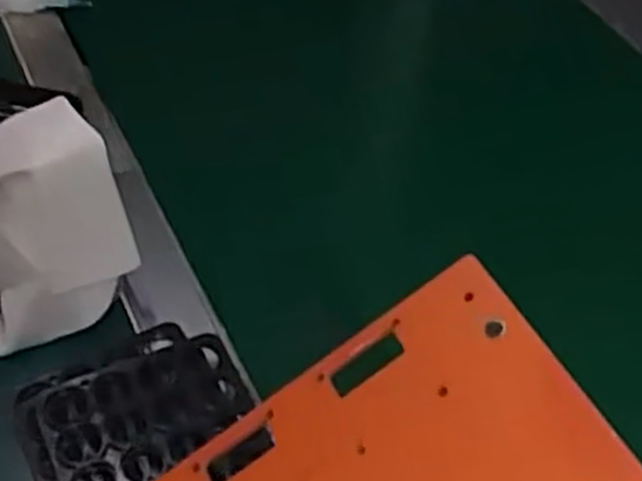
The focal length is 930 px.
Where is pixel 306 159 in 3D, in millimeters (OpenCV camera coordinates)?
(-14, -77, 888)

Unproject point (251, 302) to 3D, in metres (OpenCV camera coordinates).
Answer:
(-0.071, 0.064, 0.956)

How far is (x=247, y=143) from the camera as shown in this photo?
34.39 inches

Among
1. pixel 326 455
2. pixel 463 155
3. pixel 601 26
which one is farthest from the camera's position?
pixel 463 155

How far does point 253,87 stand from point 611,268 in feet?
1.303

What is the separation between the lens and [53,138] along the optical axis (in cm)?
47.2

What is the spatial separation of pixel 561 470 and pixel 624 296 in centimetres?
66.8

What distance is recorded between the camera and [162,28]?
0.818m

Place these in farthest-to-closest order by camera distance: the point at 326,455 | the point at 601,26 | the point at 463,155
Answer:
the point at 463,155 > the point at 601,26 > the point at 326,455

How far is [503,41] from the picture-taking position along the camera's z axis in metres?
0.811

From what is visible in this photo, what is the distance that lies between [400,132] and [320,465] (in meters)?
0.577

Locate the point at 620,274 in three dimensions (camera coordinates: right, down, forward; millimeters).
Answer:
(299, 34, 927)

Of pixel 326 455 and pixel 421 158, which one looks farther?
pixel 421 158

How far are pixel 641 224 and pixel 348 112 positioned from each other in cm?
30.6

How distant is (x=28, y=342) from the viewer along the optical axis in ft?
1.663

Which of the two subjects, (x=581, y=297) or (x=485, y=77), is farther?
(x=581, y=297)

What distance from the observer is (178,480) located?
358 millimetres

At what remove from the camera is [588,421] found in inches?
12.10

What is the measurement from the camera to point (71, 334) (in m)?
0.510

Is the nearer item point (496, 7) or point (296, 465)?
point (296, 465)

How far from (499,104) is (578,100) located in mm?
70

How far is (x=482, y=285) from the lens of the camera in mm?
344

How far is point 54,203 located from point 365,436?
0.210m
